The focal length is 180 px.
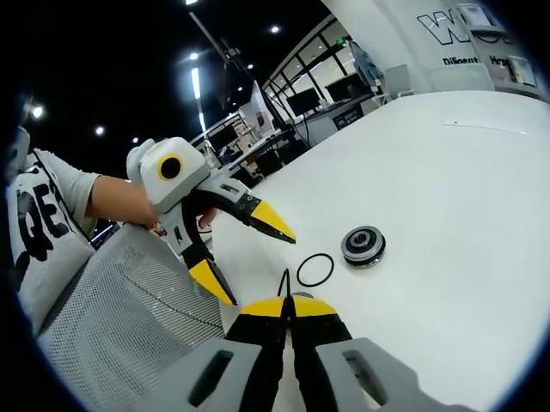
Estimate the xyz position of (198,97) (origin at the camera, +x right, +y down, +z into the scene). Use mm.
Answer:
(-1770, -2345, 2936)

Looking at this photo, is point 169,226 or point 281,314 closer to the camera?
point 281,314

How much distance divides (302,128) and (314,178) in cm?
221.8

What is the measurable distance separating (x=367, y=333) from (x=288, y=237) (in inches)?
4.27

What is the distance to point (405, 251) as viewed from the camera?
14.0cm

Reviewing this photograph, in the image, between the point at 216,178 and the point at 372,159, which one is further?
the point at 372,159

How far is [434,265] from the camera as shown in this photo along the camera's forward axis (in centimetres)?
10.9

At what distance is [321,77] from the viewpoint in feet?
10.76

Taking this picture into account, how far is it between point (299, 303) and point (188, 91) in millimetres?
4323

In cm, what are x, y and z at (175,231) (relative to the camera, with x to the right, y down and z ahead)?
(-11.3, 2.2, 16.6)

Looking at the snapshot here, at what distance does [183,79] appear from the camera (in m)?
2.40

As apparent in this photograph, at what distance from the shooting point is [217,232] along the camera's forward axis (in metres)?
0.46

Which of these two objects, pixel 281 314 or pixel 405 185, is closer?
pixel 281 314

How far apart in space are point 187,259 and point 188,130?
565.4 cm

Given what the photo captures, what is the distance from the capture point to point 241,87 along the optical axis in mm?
4089

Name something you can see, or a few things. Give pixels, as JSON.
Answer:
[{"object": "thin black rubber ring", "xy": [284, 282]}]

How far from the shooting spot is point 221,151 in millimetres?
3549

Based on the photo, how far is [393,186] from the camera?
224 mm
